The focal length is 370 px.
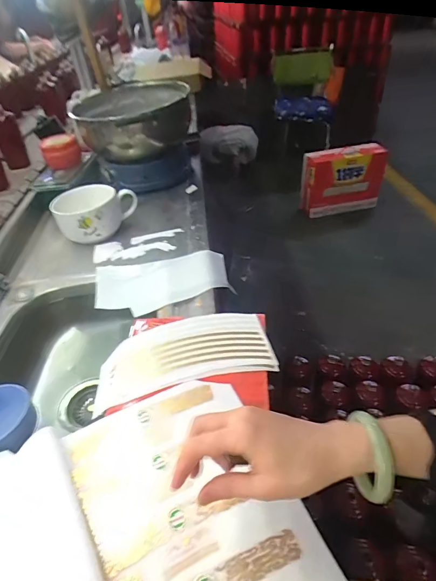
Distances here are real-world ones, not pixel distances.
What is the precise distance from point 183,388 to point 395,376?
76.6cm

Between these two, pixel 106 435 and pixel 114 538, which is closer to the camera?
pixel 114 538

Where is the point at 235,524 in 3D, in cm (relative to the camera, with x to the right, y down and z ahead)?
(1.8, 23.6, 37.3)

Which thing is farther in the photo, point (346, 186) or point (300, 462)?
point (346, 186)

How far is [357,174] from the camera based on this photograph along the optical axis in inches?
97.62

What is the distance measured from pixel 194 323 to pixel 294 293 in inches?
54.79

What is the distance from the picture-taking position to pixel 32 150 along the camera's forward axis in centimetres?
123.1

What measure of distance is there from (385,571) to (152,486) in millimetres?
554

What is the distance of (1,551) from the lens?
367 mm

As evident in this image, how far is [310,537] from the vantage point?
0.362 m

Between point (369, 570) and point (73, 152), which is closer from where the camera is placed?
point (369, 570)

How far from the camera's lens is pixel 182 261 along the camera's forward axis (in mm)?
749

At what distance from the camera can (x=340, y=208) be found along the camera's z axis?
2506mm

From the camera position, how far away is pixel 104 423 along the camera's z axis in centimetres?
48.5

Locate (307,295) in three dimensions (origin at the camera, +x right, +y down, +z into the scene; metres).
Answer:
(0.473, 0.027, 1.946)

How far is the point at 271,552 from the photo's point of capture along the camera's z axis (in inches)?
13.95

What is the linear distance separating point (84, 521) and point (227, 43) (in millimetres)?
2479

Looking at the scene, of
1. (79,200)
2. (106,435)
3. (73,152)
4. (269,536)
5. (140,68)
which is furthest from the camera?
(140,68)

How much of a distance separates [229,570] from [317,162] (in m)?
2.240

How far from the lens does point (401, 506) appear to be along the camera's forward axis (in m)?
0.335

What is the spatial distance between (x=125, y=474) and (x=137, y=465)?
0.015 m

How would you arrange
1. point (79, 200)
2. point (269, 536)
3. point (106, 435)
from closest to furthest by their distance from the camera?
point (269, 536) < point (106, 435) < point (79, 200)

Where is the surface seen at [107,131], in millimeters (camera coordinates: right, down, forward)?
(-277, -399, 928)
